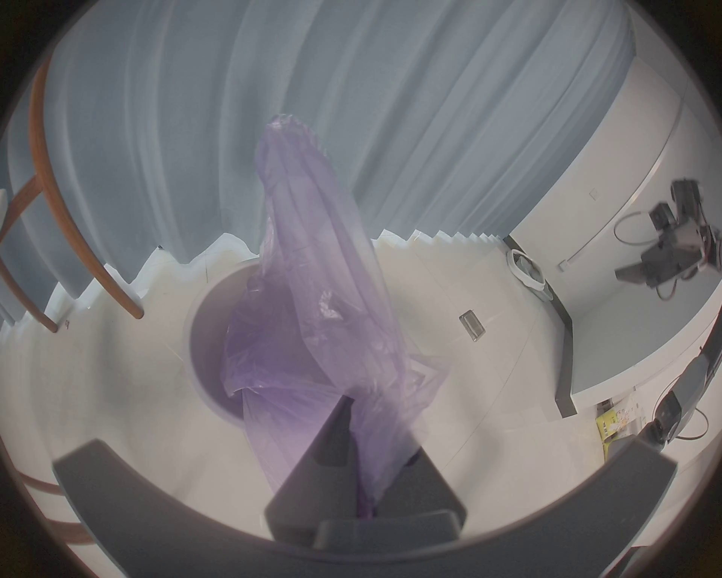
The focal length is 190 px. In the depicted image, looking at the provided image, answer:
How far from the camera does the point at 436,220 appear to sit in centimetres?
87.6

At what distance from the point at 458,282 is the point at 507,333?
0.360 metres

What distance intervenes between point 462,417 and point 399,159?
790 mm

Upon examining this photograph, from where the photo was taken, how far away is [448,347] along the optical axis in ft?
2.008

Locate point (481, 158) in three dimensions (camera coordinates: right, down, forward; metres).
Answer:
(0.492, -0.537, 0.618)

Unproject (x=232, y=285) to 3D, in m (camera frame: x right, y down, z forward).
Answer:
(-0.178, -0.007, 0.240)

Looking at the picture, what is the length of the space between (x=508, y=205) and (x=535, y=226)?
70.2cm

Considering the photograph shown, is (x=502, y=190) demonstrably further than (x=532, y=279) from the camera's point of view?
No

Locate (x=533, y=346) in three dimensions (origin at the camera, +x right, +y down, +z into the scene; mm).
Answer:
(965, 313, 842)

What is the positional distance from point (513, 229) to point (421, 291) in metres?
1.626

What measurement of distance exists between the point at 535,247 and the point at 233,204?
2.216 metres

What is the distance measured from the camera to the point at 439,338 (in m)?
0.623

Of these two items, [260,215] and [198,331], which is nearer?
[198,331]

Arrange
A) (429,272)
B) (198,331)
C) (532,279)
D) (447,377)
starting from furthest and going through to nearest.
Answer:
(532,279), (429,272), (447,377), (198,331)

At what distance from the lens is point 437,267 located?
2.850ft

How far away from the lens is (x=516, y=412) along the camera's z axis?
0.542 metres

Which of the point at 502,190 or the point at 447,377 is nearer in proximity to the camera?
the point at 447,377

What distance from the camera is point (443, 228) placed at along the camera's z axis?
99.9 centimetres

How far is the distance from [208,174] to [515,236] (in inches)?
88.03

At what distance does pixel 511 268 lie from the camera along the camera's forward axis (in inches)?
51.10

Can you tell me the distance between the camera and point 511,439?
1.535ft

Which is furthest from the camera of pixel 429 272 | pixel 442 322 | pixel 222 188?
pixel 429 272

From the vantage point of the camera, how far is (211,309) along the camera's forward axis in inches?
8.27
